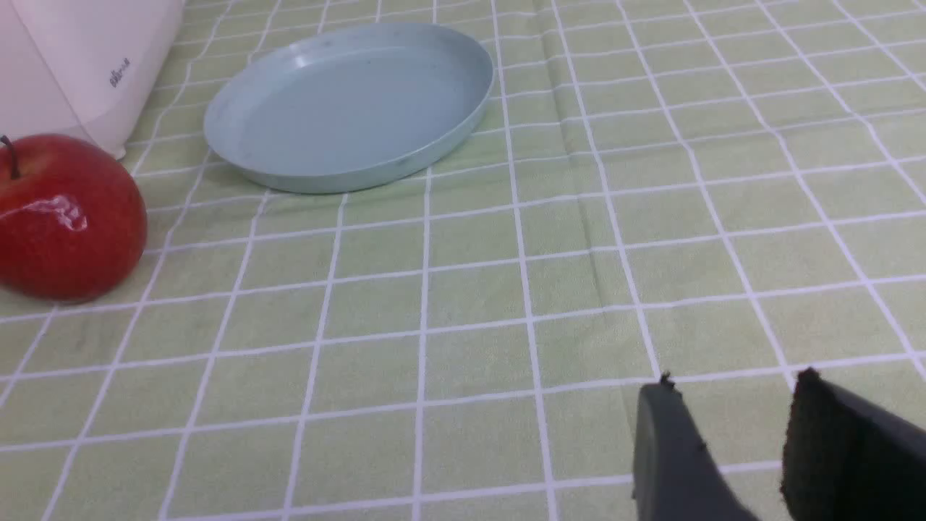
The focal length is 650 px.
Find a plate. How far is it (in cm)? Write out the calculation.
Location: (355, 106)
Opposite edges: (208, 142), (494, 76)
Size in pixels = √((494 - 208)² + (142 - 76)²) = 294 px
Physical size ≈ 18.4 cm
Depth = focal length × physical size / size in pixels = 650 × 18.4 / 294 = 40.7 cm
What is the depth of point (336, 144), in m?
0.414
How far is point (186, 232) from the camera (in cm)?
37.1
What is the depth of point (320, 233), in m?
0.355
